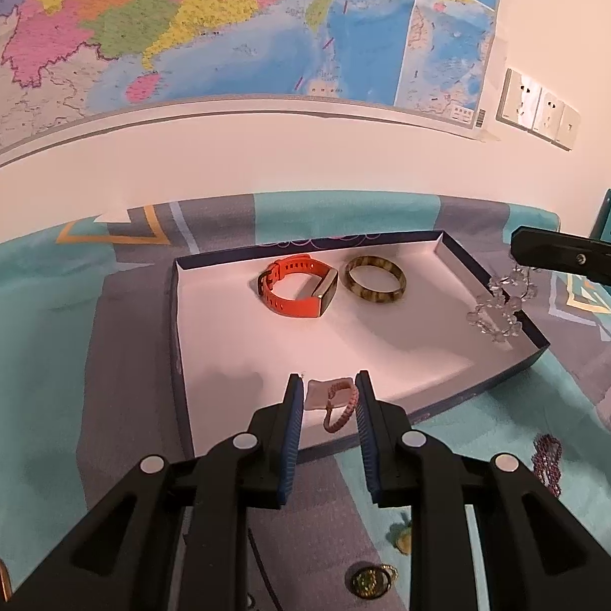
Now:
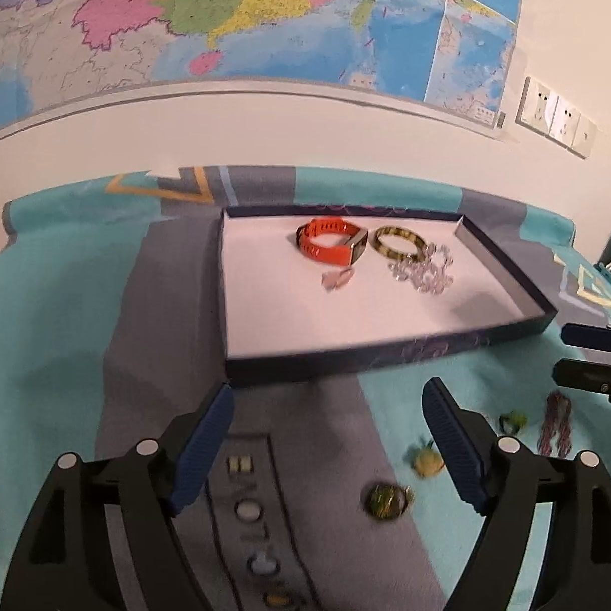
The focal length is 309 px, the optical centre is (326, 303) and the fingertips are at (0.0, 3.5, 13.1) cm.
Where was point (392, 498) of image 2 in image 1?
[376, 580]
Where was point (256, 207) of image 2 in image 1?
[212, 254]
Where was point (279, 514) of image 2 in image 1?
[269, 599]
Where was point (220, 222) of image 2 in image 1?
[174, 274]
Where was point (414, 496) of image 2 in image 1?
[397, 572]
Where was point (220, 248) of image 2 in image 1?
[174, 310]
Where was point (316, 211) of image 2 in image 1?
[279, 250]
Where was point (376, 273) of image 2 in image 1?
[349, 322]
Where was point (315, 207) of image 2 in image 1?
[277, 246]
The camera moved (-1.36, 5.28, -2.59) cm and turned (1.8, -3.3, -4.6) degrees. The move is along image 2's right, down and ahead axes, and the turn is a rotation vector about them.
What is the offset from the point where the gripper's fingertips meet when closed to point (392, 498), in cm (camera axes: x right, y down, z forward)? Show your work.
Same point in image 1: (376, 580)
Lens distortion: too large to triangulate
Depth by eye ≈ 13.7 cm
Right of the camera ≈ 3.5 cm
Down from the camera ≈ 10.3 cm
From the fingertips = (right, down, depth) - fingertips = (3.5, 10.3, 13.7) - (0.0, 3.5, 13.1) = (3.5, 6.8, 0.6) cm
Between the fingers? no
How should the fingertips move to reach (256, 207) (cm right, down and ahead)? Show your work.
Same point in image 1: (212, 254)
Lens distortion: small
Without the rotation = (212, 254) rotated by (-1.8, 3.3, 4.6) degrees = (236, 257)
Parallax in y = 257 - 207 = 50 px
Pixels from centre = 257 - 303 = -46 px
Depth = (focal length × move down - pixels from centre × move ahead) / parallax = (309 × 5.28 - (-46) × (-2.59)) / 50 = (1631.52 - 119.14) / 50 = 1512.38 / 50 = 30.2 cm
Right of the camera ≈ -7.2 cm
Down from the camera ≈ -9.9 cm
From the fingertips = (right, down, depth) - fingertips = (-7.2, -9.9, 30.2) - (0.0, 3.5, 13.1) = (-7.2, -13.4, 17.1) cm
Between the fingers? no
